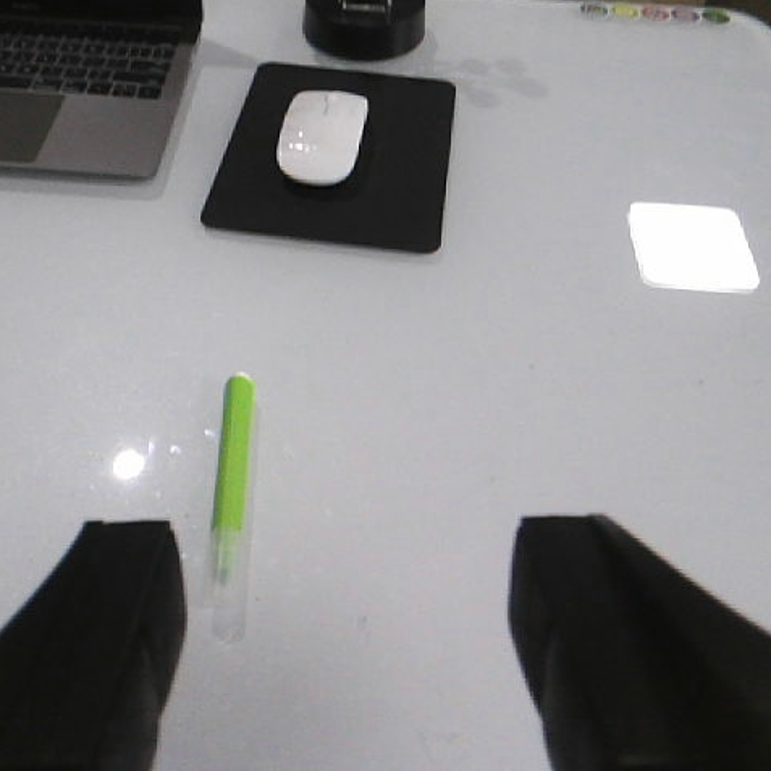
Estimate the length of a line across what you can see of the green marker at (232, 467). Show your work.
Real size ≈ 13.9 cm
Edges: (225, 637), (237, 375)
Apparent size = √((237 - 225)² + (637 - 375)²) = 262 px
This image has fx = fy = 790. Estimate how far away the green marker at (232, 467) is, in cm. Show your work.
Depth = focal length × real size / apparent size = 790 × 13.9 / 262 = 41.9 cm
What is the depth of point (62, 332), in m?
0.478
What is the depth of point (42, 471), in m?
0.419
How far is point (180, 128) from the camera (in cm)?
60.6
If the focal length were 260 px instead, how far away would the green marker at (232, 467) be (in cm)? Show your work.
Depth = focal length × real size / apparent size = 260 × 13.9 / 262 = 13.8 cm
